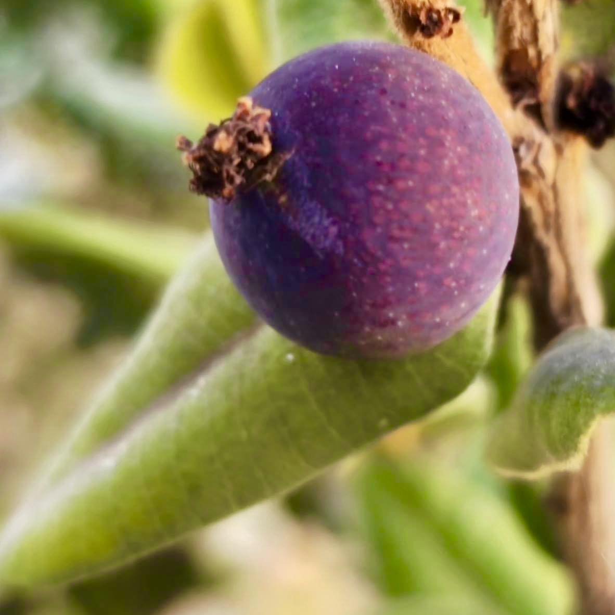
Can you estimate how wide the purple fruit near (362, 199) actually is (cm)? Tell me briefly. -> The purple fruit near (362, 199) measures 1.1 cm across.
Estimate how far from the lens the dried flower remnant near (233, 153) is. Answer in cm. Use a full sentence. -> The dried flower remnant near (233, 153) sits 4.6 cm from the camera.
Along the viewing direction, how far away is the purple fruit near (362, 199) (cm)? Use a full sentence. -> From the viewpoint of this photo, the purple fruit near (362, 199) is 4.7 cm away.
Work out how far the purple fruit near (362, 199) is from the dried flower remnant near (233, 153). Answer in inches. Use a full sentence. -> The distance of the purple fruit near (362, 199) from the dried flower remnant near (233, 153) is about 0.2 in.
